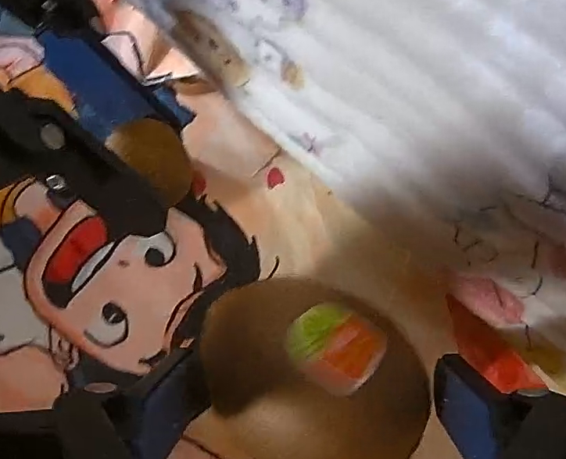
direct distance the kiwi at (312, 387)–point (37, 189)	11.4 centimeters
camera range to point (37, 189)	17.8 centimeters
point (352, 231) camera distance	19.7 centimeters
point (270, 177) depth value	20.1 centimeters
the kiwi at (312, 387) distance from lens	11.9 centimeters
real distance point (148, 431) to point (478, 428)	6.2 centimeters
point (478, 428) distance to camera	10.3 centimeters
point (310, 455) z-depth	11.7 centimeters
